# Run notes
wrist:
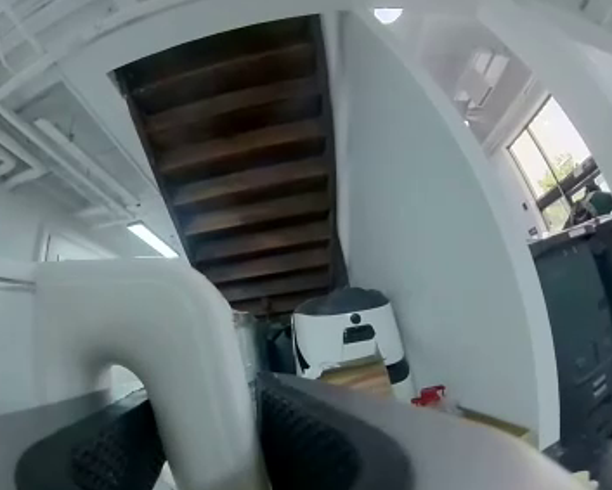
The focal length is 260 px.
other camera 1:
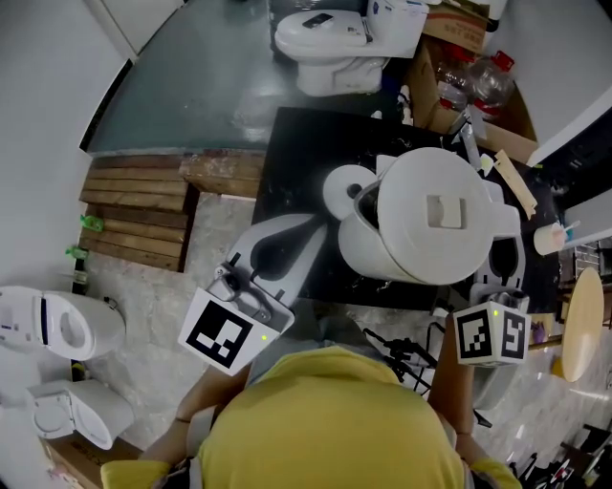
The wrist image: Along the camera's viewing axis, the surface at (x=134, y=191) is 2.40 m out.
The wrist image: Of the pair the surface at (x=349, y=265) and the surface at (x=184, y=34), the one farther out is the surface at (x=349, y=265).
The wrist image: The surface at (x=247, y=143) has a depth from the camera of 1.71 m.
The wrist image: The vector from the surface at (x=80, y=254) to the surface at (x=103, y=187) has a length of 0.91 m.
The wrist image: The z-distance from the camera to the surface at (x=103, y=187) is 1.94 m.
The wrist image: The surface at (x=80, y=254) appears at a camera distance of 2.15 m.
